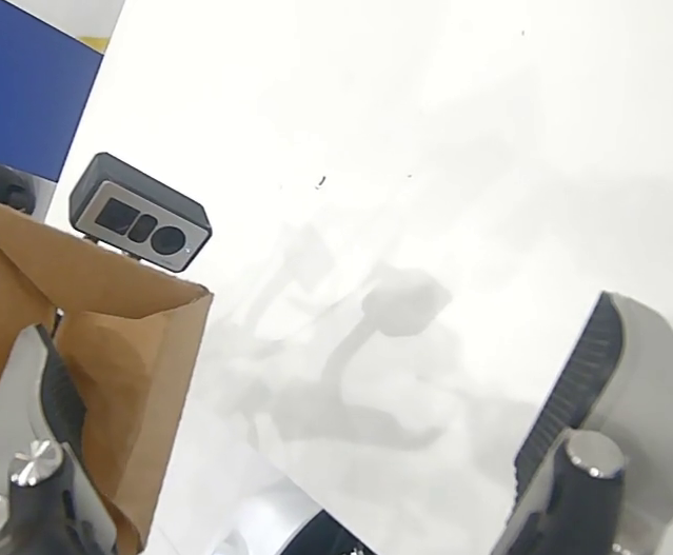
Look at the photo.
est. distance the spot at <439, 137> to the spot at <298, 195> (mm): 119
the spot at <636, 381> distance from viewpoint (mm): 80
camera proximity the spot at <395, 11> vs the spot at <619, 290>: spot at <619, 290>
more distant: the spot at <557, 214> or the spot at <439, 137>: spot at <439, 137>
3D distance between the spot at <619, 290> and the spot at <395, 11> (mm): 266
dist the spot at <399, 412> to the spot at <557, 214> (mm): 146
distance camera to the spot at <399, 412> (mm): 317
